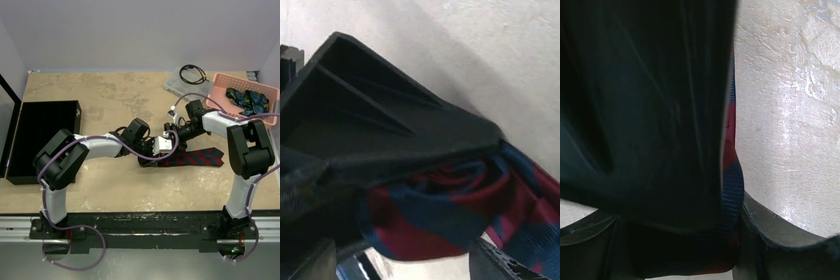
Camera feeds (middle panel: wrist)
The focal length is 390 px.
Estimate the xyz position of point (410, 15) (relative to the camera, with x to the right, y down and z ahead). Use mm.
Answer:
(-5, -63, 198)

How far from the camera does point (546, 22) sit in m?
0.137

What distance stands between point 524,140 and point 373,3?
12.1 centimetres

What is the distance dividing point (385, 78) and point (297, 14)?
196mm

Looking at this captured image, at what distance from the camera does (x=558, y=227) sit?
0.149 metres

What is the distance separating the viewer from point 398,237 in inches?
6.28

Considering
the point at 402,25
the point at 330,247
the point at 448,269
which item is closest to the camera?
the point at 330,247

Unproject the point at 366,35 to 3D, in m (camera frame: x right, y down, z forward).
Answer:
(-0.033, -0.064, 0.239)

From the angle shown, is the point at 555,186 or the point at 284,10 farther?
the point at 284,10

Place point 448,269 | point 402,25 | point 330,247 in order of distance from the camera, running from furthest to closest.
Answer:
point 448,269 > point 402,25 > point 330,247

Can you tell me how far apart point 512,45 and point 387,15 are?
0.088 metres

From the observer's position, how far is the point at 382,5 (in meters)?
0.216

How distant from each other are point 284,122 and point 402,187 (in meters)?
0.054

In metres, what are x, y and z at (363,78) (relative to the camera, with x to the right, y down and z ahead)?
(-0.024, -0.026, 0.164)

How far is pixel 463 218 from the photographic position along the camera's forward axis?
15.9 cm

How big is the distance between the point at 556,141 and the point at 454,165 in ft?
0.132

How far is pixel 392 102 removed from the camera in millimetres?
161

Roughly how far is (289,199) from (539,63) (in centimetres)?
9.9

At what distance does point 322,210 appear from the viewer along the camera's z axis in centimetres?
16.9

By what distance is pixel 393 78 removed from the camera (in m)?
0.162

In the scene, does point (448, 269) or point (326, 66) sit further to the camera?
point (448, 269)

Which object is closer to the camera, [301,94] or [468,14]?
[301,94]

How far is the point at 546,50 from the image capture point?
141 mm
